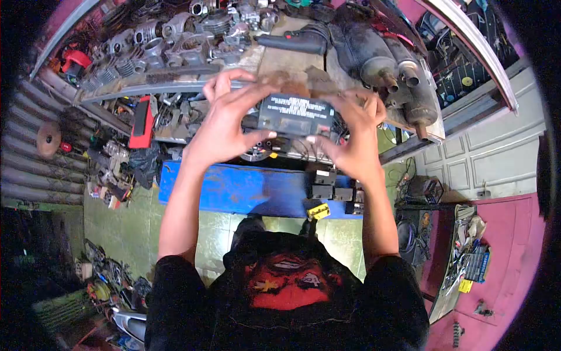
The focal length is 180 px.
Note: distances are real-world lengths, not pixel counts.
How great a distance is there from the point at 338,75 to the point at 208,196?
2.755ft

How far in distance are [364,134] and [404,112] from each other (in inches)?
14.05

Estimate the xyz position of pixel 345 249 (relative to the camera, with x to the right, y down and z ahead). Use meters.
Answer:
(0.620, 0.647, 1.411)

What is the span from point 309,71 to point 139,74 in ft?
1.71

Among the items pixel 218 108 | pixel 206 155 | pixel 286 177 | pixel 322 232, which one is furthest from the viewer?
pixel 322 232

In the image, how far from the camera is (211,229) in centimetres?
137.3

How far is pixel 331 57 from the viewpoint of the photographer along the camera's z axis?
17.78 inches

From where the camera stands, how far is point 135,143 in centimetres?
89.1

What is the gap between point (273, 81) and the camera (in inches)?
16.41

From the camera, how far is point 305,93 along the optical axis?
412 mm

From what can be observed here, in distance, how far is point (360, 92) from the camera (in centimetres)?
24.4

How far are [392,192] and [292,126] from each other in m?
1.76

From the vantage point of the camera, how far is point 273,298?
0.852 ft

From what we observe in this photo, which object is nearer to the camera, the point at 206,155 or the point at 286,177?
the point at 206,155

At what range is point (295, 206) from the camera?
37.98 inches

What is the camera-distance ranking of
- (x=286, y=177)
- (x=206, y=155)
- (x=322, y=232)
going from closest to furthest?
(x=206, y=155), (x=286, y=177), (x=322, y=232)

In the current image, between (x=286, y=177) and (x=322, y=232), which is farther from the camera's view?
(x=322, y=232)

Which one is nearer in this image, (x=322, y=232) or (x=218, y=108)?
(x=218, y=108)

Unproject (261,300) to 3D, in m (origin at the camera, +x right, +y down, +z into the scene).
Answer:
(-0.024, 0.214, 0.256)

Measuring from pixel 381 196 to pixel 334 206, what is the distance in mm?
689

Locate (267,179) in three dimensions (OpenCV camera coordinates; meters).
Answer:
(-0.046, 0.015, 0.995)

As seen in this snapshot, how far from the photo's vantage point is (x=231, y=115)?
220mm

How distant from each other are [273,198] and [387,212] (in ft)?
2.33
